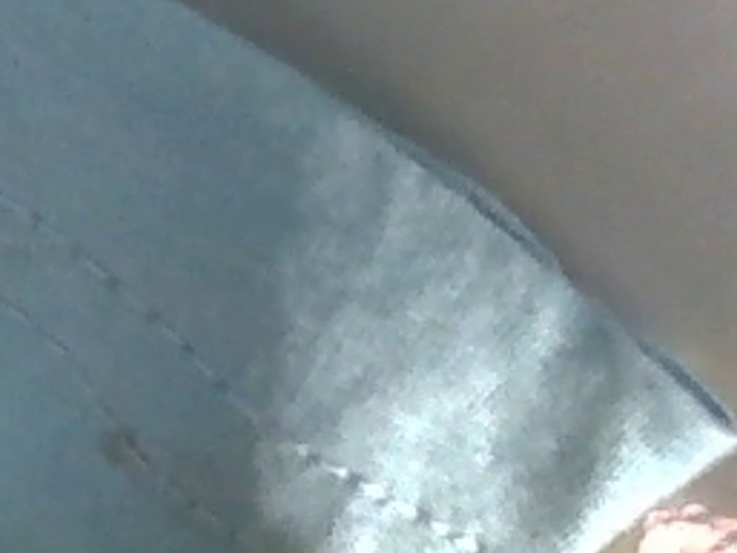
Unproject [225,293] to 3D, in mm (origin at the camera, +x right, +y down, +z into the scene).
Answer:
(-9, 1, 67)

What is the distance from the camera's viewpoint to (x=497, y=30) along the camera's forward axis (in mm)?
69

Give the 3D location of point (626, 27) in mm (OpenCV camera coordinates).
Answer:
(14, -14, 68)

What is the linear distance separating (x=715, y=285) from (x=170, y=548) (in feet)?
0.124

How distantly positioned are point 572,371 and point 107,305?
0.096 feet

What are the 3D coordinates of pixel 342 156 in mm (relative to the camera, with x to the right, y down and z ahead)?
(-2, -7, 68)

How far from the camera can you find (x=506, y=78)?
2.75 inches

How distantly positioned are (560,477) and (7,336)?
1.44 inches

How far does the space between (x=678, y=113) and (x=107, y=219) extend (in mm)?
34

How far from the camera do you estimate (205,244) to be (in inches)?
2.61

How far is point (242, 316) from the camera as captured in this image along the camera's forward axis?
0.067 meters

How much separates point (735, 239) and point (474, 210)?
0.016m

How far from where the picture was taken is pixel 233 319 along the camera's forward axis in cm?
6.7

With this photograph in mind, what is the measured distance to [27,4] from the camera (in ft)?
0.207

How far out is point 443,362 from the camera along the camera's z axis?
0.072m

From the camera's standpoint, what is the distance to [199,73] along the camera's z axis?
0.217 feet

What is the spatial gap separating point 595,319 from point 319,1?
26 millimetres

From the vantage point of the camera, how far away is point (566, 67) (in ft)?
0.228
